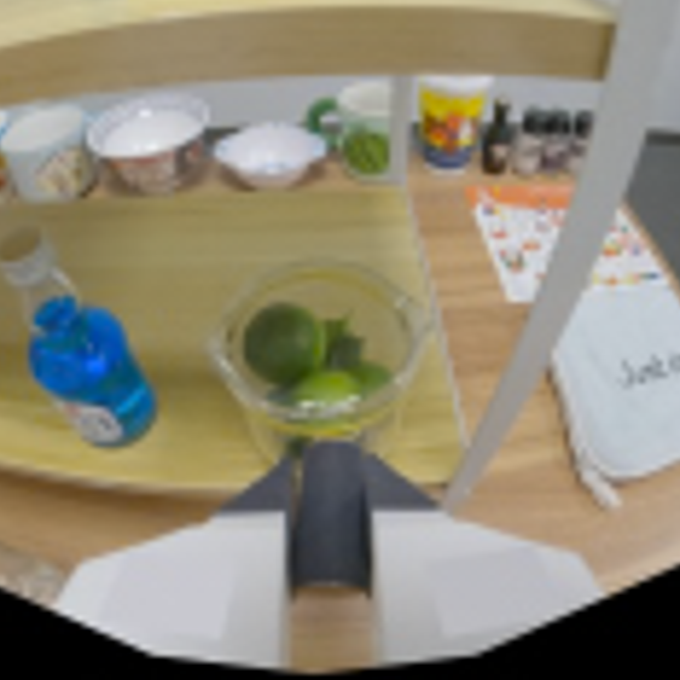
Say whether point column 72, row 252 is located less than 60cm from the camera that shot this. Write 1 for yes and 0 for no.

1

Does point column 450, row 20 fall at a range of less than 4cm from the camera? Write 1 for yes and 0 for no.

0

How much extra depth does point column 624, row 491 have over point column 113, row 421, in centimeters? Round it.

Point column 624, row 491 is 16cm farther back.

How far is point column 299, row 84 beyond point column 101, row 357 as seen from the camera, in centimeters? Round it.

Roughly 165cm farther from the camera.

